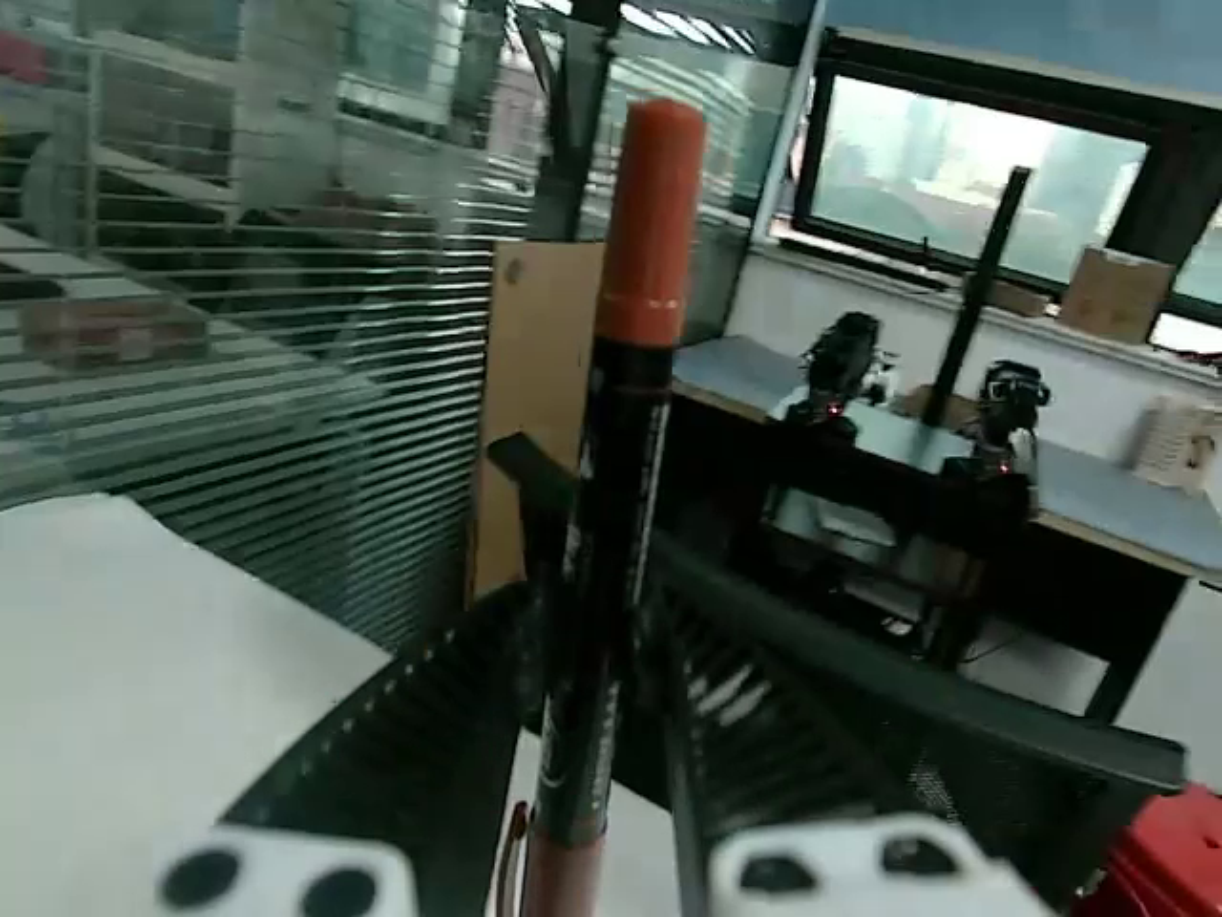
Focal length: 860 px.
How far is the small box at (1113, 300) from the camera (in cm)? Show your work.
Actual size: about 15.9 cm
Edges: (1104, 334), (1126, 253)
Apparent size = sqrt((1126 - 1104)^2 + (334 - 253)^2) = 84 px
Distance = focal length * actual size / apparent size = 860 * 15.9 / 84 = 162.8 cm
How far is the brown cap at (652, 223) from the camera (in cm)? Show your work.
Actual size: about 3.1 cm
Edges: (636, 345), (669, 102)
Apparent size = sqrt((669 - 636)^2 + (345 - 102)^2) = 245 px
Distance = focal length * actual size / apparent size = 860 * 3.1 / 245 = 10.9 cm
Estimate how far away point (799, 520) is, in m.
1.279
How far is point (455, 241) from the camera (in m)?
1.108
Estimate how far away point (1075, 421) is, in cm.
177.7
